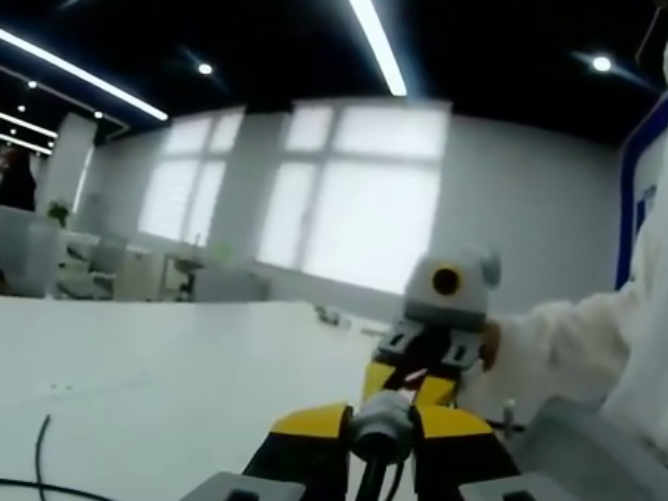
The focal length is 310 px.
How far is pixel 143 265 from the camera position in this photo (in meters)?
2.836

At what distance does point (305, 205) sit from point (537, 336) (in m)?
2.585

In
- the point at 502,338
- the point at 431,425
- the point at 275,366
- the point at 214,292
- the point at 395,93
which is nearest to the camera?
the point at 431,425

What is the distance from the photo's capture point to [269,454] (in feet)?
0.234

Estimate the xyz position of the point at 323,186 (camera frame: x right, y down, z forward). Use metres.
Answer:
(-0.099, -0.571, 2.744)

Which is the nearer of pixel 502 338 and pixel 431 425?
pixel 431 425

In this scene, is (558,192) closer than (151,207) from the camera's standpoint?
Yes

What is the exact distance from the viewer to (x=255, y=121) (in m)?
3.155

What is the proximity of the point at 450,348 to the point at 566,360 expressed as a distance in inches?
7.29

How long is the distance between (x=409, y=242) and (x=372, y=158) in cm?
81.3

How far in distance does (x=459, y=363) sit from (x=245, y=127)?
3494 mm

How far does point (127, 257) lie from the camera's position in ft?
8.640

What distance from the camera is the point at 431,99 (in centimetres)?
249.3

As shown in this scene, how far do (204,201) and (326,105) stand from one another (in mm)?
1664

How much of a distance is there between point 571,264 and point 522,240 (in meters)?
0.455

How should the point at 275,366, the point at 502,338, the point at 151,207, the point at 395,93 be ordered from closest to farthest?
the point at 502,338 < the point at 275,366 < the point at 395,93 < the point at 151,207

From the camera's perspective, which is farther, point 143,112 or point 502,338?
point 143,112

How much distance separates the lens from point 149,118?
385.8 cm

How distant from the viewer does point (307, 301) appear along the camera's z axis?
266.6cm

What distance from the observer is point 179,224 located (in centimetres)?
336.0

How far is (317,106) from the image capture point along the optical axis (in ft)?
9.514

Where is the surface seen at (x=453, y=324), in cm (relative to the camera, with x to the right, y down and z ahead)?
(10.7, 6.7, 26.1)

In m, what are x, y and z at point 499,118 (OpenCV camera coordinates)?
(1.366, -1.155, 2.216)
